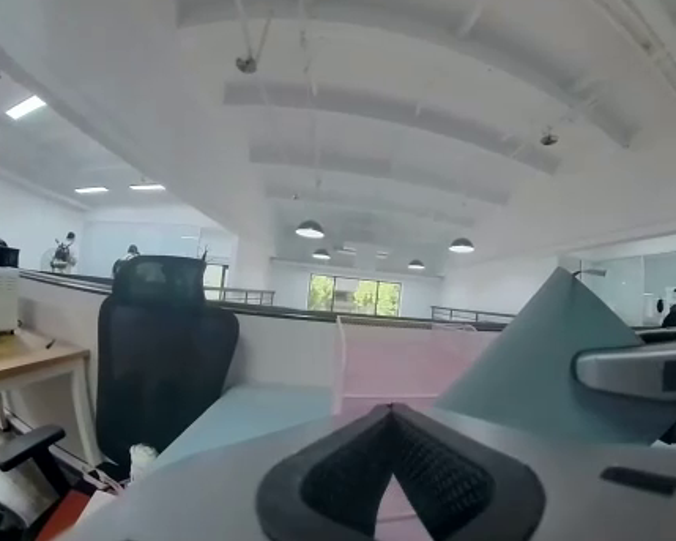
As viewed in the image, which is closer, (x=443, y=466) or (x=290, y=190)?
(x=443, y=466)

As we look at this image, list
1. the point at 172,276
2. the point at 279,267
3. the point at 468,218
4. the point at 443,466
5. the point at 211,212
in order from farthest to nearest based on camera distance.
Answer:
1. the point at 279,267
2. the point at 468,218
3. the point at 211,212
4. the point at 172,276
5. the point at 443,466

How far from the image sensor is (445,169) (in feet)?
11.942

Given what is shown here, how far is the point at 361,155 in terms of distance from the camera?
379.2 cm

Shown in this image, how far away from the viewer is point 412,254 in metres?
5.924

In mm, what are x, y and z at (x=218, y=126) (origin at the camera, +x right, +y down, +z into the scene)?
(-1776, -2042, 3100)

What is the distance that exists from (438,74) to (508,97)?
856 millimetres

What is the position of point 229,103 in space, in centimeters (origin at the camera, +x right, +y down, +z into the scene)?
(-153.3, -222.8, 282.9)

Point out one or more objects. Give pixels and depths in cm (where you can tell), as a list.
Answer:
- notebook (558, 350): 11.2 cm
- organizer (393, 366)

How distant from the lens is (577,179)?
2362mm

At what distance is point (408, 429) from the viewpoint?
8.4cm

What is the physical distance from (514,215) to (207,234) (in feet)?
19.084

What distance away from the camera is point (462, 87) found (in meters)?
2.092

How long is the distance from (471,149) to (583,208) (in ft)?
6.354

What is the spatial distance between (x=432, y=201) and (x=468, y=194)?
753mm

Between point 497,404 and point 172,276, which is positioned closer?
point 497,404

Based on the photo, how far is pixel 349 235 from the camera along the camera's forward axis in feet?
18.828

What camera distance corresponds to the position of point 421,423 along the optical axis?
0.082 metres
